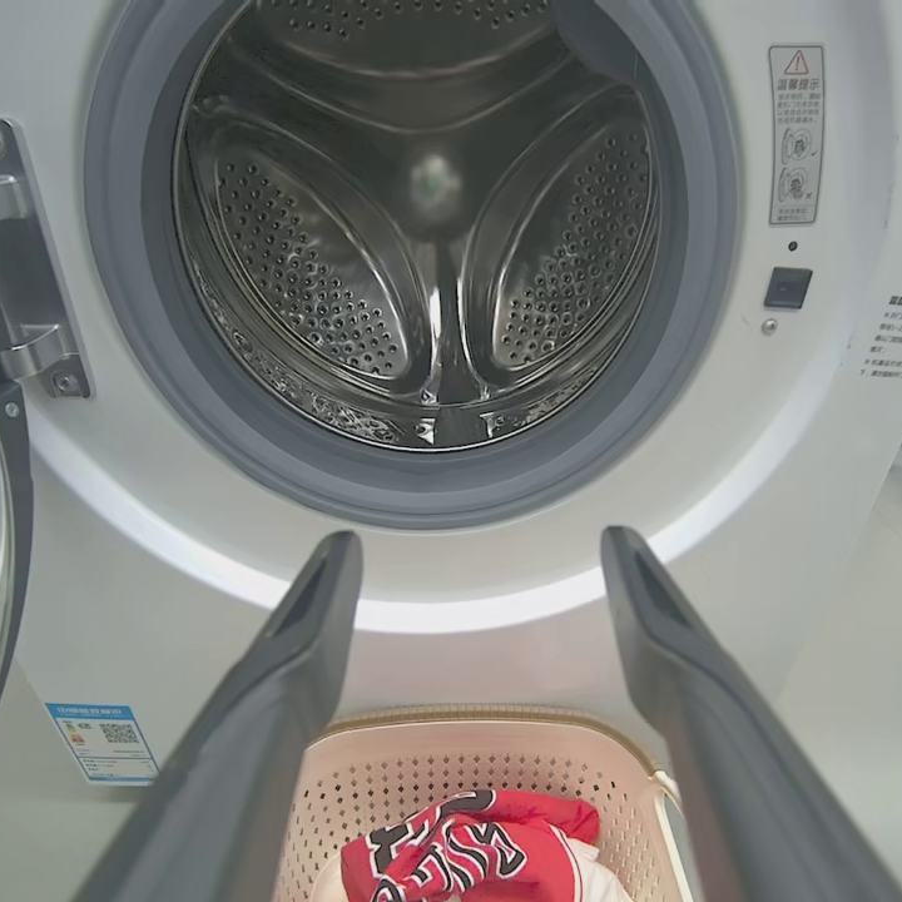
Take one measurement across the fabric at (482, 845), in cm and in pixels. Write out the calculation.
Real size: about 12.5 cm
Edge pixels: (347, 845), (568, 845)
Apparent size = 568 - 347 = 221 px
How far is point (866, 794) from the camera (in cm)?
52.7
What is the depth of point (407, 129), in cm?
47.6
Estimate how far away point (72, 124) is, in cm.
25.6
